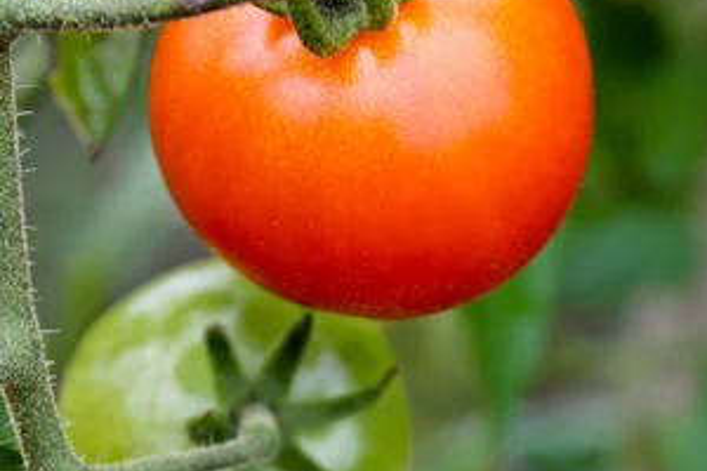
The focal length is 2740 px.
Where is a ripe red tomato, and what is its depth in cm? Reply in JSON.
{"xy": [385, 128], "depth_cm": 34.2}
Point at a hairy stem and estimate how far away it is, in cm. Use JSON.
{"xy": [189, 460], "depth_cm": 36.6}
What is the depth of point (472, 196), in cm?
34.7
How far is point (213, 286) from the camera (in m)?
0.42
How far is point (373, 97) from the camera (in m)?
0.34
